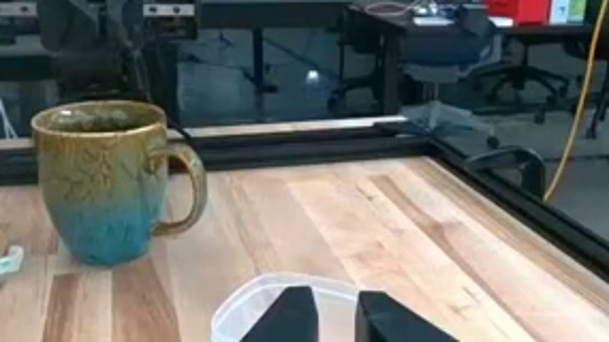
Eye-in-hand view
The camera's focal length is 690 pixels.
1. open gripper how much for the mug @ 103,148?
~12.0 centimetres
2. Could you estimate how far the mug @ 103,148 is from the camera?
~49.0 centimetres
